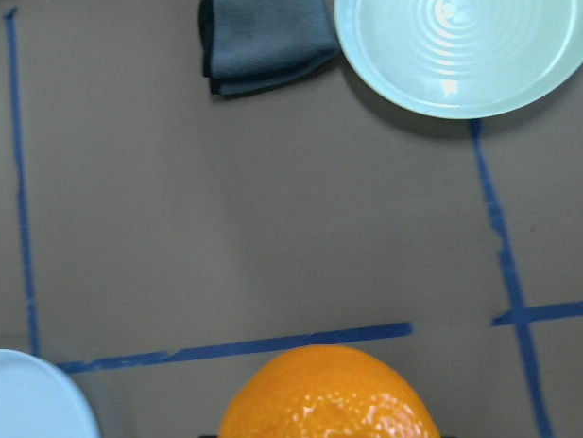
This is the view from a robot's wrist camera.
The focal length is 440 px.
| Distance (the surface at <429, 217>, the surface at <27, 57>) | 35.7 centimetres |
| the surface at <380, 183> to the surface at <490, 202> dist | 7.5 centimetres |
| distance between the surface at <525, 15> and the surface at <221, 123> | 23.1 centimetres |
| depth at the surface at <221, 123> | 33.6 centimetres |
| depth gap the surface at <27, 57> vs the surface at <429, 217> | 6.7 centimetres |
| the surface at <380, 183> depth from viewpoint | 31.1 centimetres |
| depth reading for the surface at <91, 232> | 34.4 centimetres |
| the surface at <490, 202> distance from viewpoint | 29.7 centimetres |
